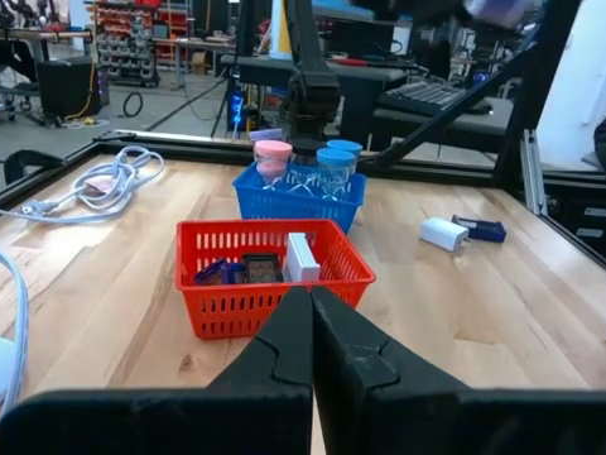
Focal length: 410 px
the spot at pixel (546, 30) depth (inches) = 25.5
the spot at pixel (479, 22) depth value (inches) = 16.1
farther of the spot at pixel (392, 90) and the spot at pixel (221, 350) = spot at pixel (392, 90)
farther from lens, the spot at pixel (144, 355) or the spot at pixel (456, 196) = spot at pixel (456, 196)
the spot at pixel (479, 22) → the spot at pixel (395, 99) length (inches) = 23.3
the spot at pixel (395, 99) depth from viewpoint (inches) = 39.0
